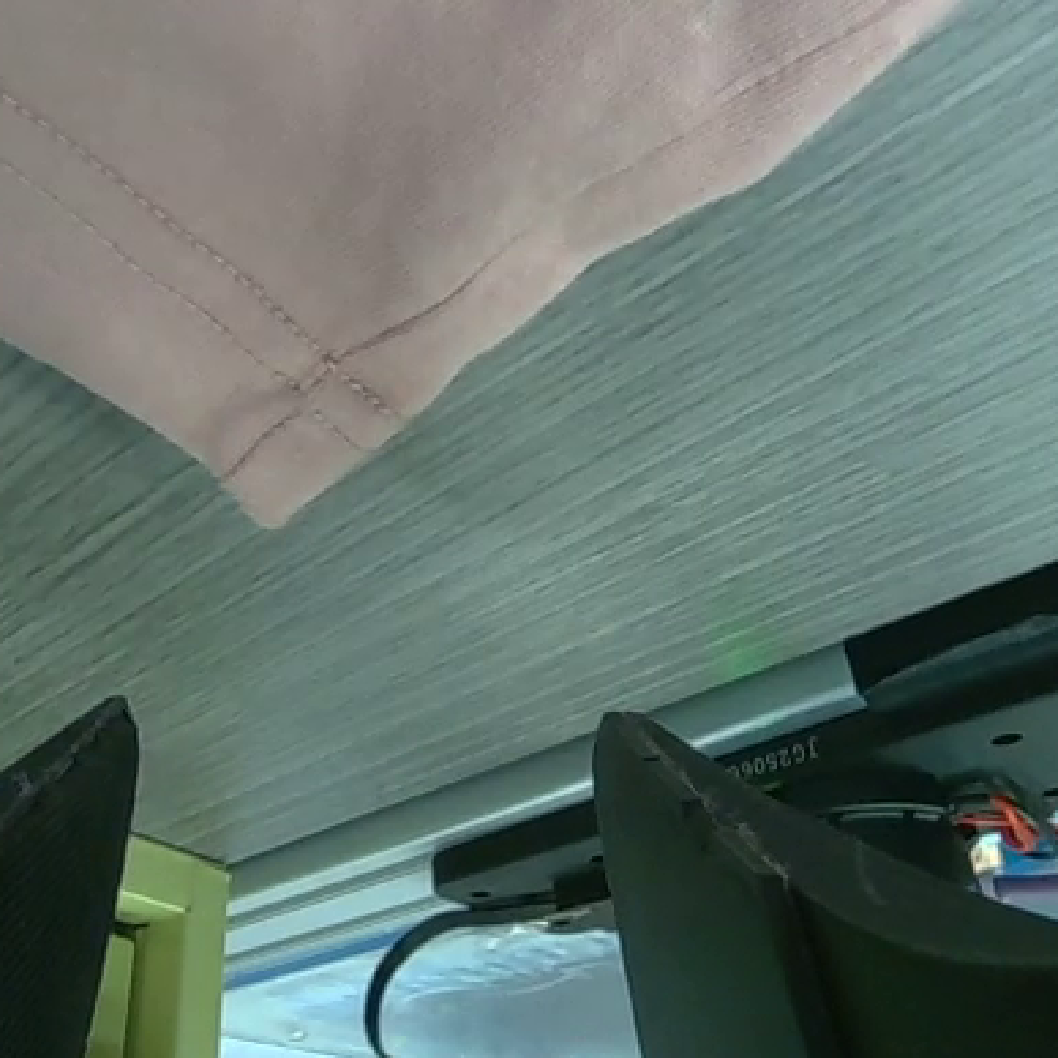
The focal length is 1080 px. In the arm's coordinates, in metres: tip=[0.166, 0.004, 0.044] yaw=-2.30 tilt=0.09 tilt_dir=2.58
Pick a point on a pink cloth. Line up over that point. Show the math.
Pink cloth: at (252, 175)
Going straight down, the gripper lands at: (372, 515)
Error right in the image ~ -0.013 m
Error up in the image ~ 0.062 m
Image right, in the arm's axes = (cos(yaw), sin(yaw)) = (cos(-2.30), sin(-2.30)) = (-0.666, -0.746)
Image up, in the arm's axes = (-sin(yaw), cos(yaw)) = (0.746, -0.666)
Move = error right * image right + error up * image up = -0.013 * (-0.666, -0.746) + 0.062 * (0.746, -0.666) = (0.055, -0.032) m
Target = tip + move = (0.166, 0.004) + (0.055, -0.032) = (0.221, -0.028) m
Length of the move = sqrt(0.055**2 + (-0.032)**2) = 0.064 m
Lined up before moving (within 0.02 m)? 0.064 >= 0.02, so no
